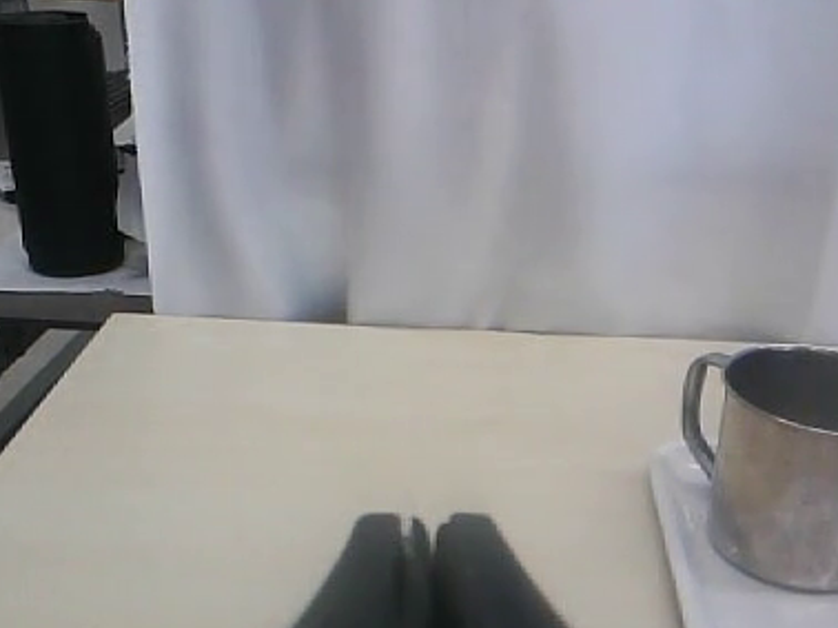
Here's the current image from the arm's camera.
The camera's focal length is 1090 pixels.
- How long does the black cylinder measure from end to end in centimeters? Number only.
= 20.0
- The mug at pixel x=805, y=467 or the black cylinder: which one is farther away from the camera?
= black cylinder
